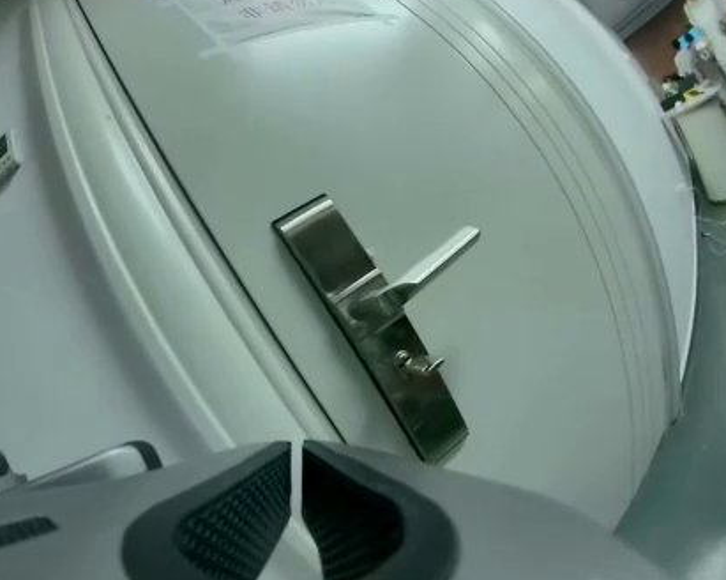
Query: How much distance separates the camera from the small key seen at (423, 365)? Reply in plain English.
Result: As far as I can tell, the small key seen at (423, 365) is 28.9 centimeters from the camera.
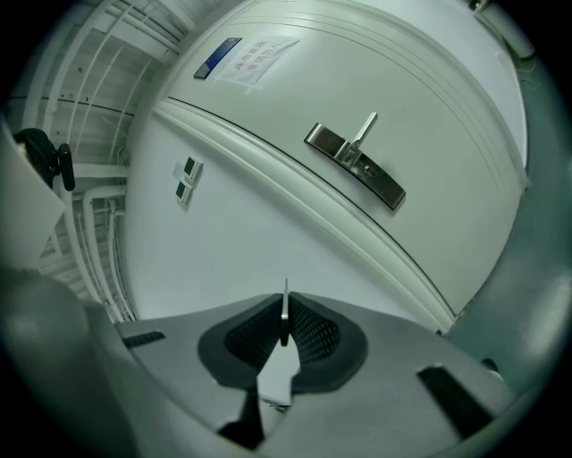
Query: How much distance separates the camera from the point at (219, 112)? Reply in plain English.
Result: As far as I can tell, the point at (219, 112) is 38.7 centimeters from the camera.
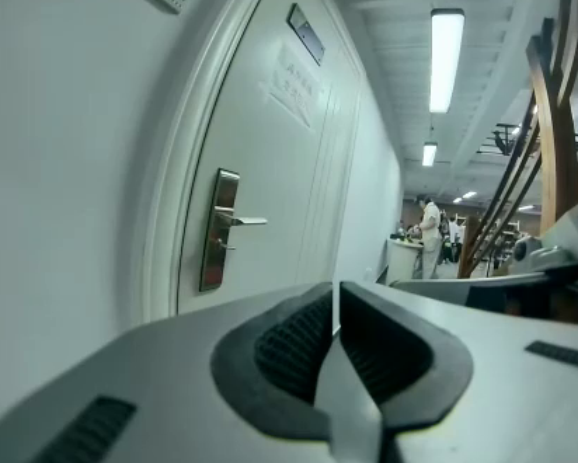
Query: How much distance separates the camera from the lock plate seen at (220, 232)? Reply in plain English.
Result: As far as I can tell, the lock plate seen at (220, 232) is 58.7 centimeters from the camera.
